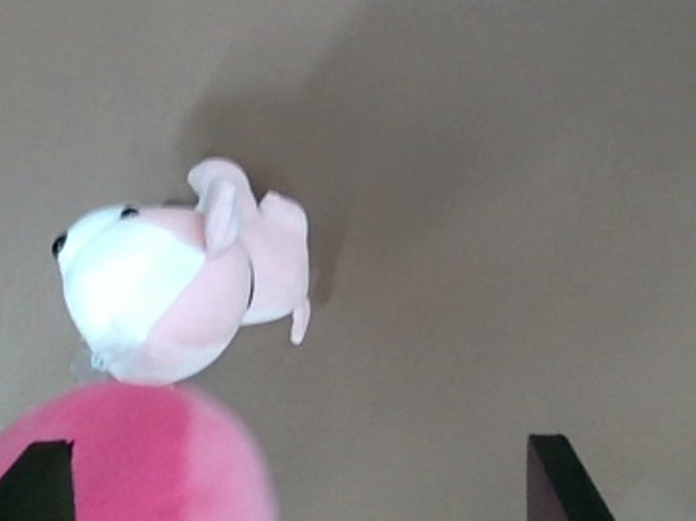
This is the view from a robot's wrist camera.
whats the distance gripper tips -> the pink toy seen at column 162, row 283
27.0 cm from the fingertips.
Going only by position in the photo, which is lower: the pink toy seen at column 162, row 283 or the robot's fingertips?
In the photo, the robot's fingertips appear lower than the pink toy seen at column 162, row 283.
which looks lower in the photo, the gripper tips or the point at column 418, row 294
In the photo, the gripper tips appear lower than the point at column 418, row 294.
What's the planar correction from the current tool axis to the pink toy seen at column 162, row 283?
It's 8.9 cm to the left and 3.2 cm down.
